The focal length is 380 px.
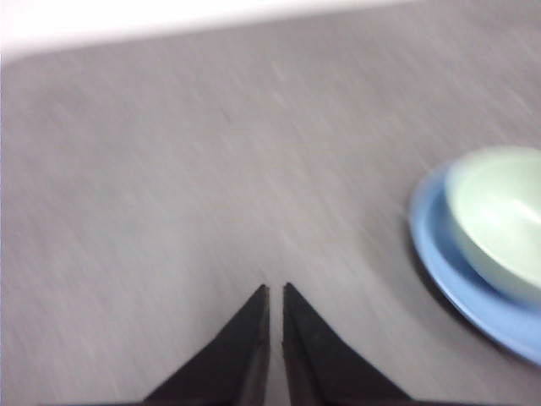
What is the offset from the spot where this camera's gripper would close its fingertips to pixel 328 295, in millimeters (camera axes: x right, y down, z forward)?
(41, 46, 191)

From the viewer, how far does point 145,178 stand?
0.429 meters

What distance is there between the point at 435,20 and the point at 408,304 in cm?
58.3

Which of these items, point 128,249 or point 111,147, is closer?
point 128,249

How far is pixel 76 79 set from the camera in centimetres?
59.5

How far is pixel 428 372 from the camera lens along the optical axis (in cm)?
26.8

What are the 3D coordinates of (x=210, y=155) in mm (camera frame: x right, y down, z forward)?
(-79, -57, 453)

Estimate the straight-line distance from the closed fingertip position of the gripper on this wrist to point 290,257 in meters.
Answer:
0.220

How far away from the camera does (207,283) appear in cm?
32.8

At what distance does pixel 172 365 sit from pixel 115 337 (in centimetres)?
5.4

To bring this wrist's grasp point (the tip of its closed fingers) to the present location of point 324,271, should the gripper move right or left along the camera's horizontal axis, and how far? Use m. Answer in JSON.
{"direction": "right", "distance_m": 0.040}

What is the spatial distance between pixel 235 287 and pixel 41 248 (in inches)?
7.63

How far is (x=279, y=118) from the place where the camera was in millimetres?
500

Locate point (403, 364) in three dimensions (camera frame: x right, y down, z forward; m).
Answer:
(0.090, 0.114, 0.273)

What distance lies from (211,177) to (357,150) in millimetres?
170

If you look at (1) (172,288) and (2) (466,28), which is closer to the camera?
(1) (172,288)

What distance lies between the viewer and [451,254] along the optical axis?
1.062 feet

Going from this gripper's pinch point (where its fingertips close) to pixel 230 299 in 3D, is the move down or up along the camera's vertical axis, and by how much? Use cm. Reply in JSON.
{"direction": "down", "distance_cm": 4.9}

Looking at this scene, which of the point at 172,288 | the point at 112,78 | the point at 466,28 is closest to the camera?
the point at 172,288

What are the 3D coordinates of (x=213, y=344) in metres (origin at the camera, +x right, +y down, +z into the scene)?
(-0.014, 0.031, 0.085)

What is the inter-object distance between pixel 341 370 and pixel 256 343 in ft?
0.075

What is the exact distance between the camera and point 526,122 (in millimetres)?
470

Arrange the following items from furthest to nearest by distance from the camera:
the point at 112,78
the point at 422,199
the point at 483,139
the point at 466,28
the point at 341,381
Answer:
the point at 466,28, the point at 112,78, the point at 483,139, the point at 422,199, the point at 341,381

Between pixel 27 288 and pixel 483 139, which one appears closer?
pixel 27 288

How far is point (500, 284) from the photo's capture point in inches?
11.04

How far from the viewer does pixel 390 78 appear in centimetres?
55.7
